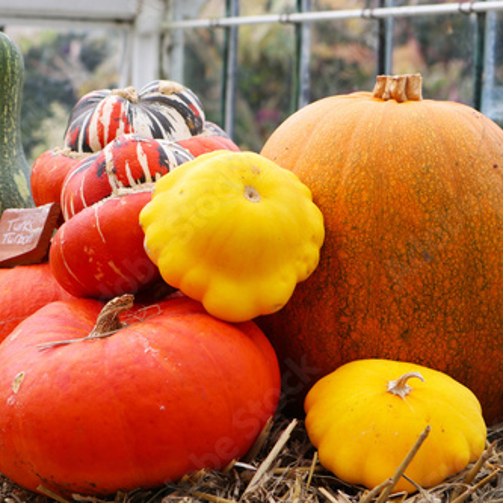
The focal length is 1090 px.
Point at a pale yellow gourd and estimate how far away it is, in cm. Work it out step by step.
Location: (233, 233)
Edges: (148, 203), (316, 263)
Size in pixels = √((316 - 148)² + (263 - 203)²) = 178 px
Actual size ≈ 14.9 cm
Distance from the camera = focal length · actual size / size in pixels = 1090 · 14.9 / 178 = 91.2 cm
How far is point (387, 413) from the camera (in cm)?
88.3
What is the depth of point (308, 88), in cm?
188.3
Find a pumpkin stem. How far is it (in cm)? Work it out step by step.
Location: (101, 322)
Edges: (41, 349), (133, 301)
Size in pixels = √((133 - 41)² + (349 - 301)²) = 104 px
Actual size ≈ 8.7 cm
Distance from the camera = focal length · actual size / size in pixels = 1090 · 8.7 / 104 = 91.2 cm
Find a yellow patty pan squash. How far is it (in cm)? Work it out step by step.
Location: (393, 423)
Edges: (307, 414), (485, 432)
Size in pixels = √((485 - 307)² + (432 - 414)²) = 179 px
Actual size ≈ 14.6 cm
Distance from the camera = focal length · actual size / size in pixels = 1090 · 14.6 / 179 = 88.9 cm
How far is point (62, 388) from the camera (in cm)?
87.1
